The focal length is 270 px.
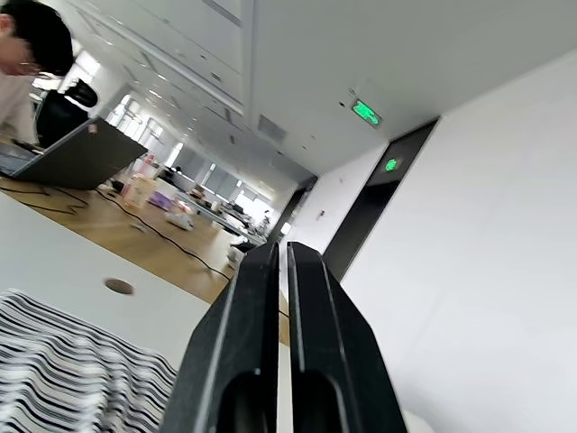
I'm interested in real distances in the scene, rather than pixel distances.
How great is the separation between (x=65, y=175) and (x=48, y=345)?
60.7 cm

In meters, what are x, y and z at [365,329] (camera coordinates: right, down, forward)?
(0.017, 0.021, 0.060)

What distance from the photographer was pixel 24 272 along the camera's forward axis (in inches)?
13.44

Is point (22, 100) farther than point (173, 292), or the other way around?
point (22, 100)

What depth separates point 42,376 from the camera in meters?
0.226

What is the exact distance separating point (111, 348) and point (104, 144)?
580 mm

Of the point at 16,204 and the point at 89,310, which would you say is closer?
the point at 89,310

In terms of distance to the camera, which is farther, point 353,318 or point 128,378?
point 128,378

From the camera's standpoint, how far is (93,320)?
333 mm

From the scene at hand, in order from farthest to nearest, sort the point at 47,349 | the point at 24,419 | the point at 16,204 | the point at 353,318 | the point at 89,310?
the point at 16,204, the point at 89,310, the point at 47,349, the point at 24,419, the point at 353,318

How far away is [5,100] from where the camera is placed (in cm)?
79.5

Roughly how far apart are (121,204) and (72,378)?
2.775ft

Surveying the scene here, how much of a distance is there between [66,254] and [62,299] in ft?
0.447

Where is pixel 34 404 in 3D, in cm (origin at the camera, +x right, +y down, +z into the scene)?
(-18.9, 12.8, 19.9)

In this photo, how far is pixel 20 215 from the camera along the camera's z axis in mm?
471

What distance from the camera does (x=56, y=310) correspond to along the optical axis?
1.023 ft

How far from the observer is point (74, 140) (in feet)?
2.014

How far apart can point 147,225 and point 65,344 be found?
67.8cm

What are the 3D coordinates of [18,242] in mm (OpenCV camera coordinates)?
(-390, 13, 394)

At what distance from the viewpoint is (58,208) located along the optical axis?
1.986ft

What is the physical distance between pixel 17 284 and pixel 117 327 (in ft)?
0.392

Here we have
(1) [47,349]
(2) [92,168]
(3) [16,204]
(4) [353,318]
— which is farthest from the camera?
(2) [92,168]

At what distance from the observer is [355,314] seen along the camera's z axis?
62 millimetres
